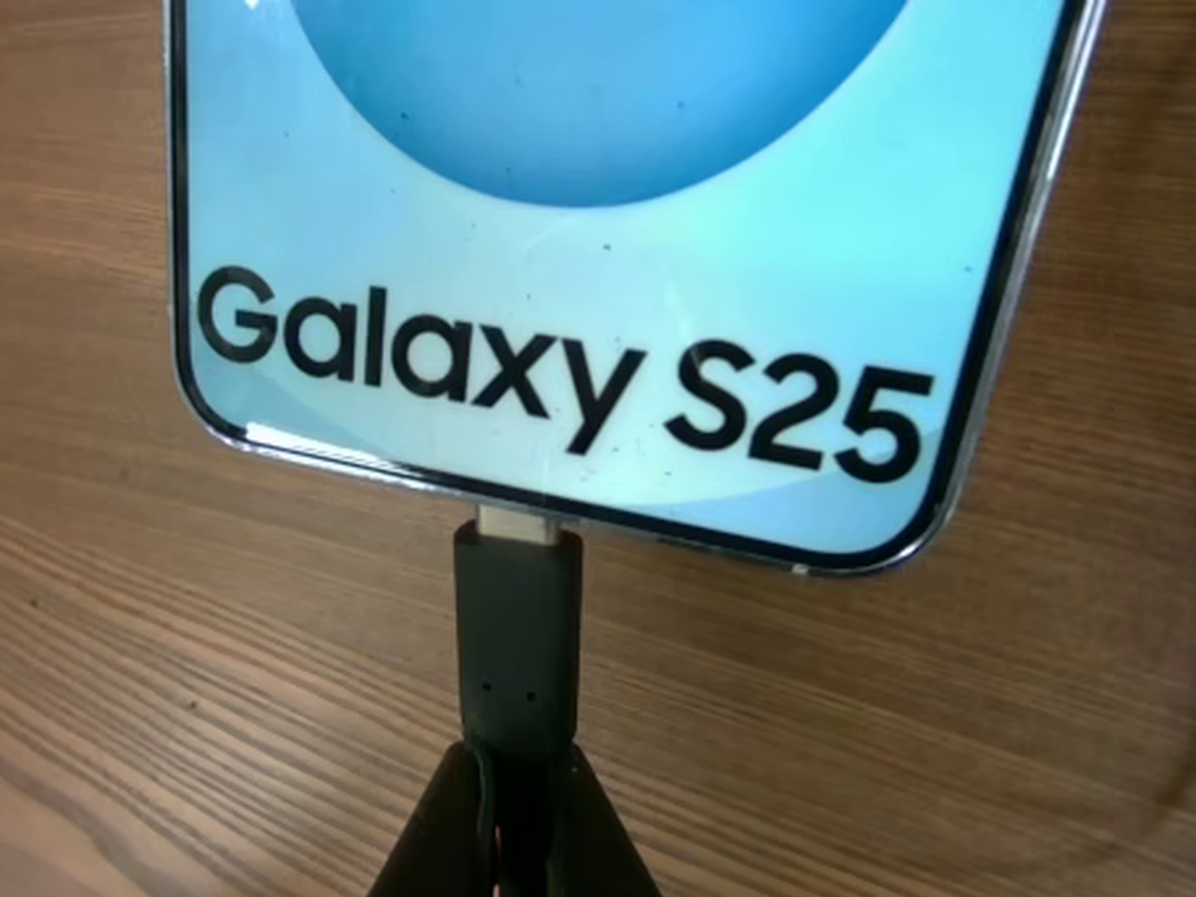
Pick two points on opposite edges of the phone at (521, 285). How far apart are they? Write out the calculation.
Physical span ≈ 6.8 cm
Edges: (174, 285), (1018, 285)
Span in the image = 1018 − 174 = 844 px
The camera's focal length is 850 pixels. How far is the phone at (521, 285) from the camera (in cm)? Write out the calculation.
Distance = focal length × physical span / span in the image = 850 × 6.8 / 844 = 6.8 cm
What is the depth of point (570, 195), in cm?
6.5
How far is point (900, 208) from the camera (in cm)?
6.0
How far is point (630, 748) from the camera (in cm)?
28.9
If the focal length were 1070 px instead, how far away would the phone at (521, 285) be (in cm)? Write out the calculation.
Distance = focal length × physical span / span in the image = 1070 × 6.8 / 844 = 8.6 cm
